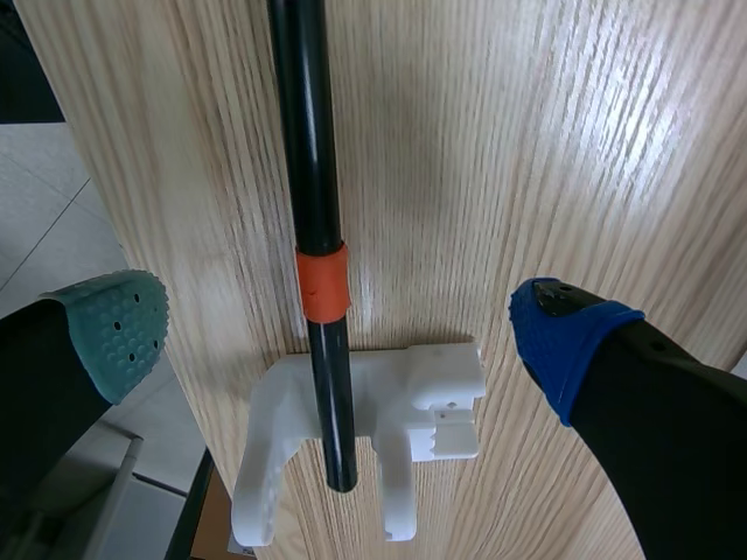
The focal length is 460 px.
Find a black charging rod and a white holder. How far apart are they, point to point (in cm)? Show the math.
Black charging rod: at (305, 175), depth ≈ 10.1 cm
White holder: at (398, 478), depth ≈ 13.9 cm
Offset across the image ≈ 8.7 cm
Depth offset = 13.9 - 10.1 = 3.8 cm
Total distance = √(offset across the image² + depth offset²) = √(8.7² + 3.8²) = 9.5 cm
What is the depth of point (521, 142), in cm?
12.4
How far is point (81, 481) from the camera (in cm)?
163.3
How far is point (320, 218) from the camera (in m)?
0.11
